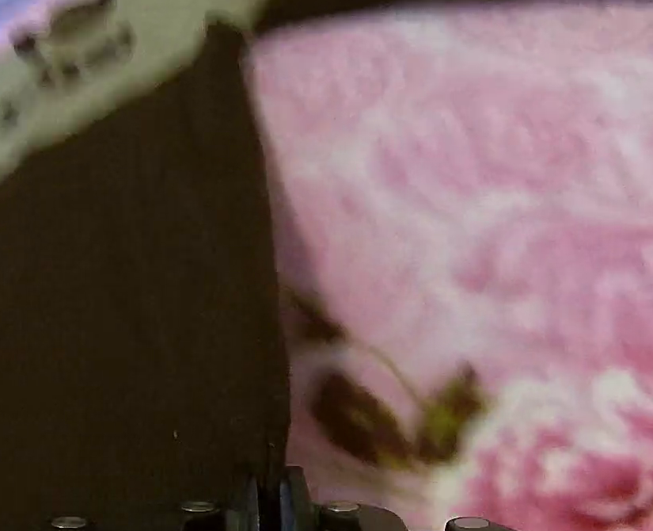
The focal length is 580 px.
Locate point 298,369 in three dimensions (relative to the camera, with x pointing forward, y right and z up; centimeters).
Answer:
(24.8, -1.2, -4.4)

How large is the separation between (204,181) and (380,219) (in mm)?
93

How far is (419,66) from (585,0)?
0.112 m

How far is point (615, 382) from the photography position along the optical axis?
19.8 cm

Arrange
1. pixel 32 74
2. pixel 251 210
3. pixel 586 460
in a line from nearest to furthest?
pixel 586 460 < pixel 251 210 < pixel 32 74

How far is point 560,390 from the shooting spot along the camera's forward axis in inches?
8.07

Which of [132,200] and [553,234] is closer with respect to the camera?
[553,234]

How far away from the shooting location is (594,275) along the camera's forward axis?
222 mm

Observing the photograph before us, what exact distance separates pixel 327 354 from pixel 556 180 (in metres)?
0.128

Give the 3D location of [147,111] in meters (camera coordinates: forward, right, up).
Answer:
(0.365, -0.114, 0.103)

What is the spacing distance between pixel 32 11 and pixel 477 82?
0.570 m

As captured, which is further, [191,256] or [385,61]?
[385,61]

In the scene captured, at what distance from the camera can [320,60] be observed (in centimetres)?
34.9

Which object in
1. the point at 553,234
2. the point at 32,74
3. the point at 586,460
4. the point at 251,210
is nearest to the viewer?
the point at 586,460

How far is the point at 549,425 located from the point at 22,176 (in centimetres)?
38.6

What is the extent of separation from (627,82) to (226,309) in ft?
0.747

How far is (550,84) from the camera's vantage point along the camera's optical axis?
0.917ft

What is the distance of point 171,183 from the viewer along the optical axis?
301mm

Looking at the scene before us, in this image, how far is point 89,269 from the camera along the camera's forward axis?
29.2 cm

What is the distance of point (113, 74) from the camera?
16.91 inches

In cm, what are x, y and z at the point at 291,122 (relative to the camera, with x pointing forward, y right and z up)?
(32.8, -1.8, 8.1)

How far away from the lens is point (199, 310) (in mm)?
250

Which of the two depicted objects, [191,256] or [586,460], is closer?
[586,460]
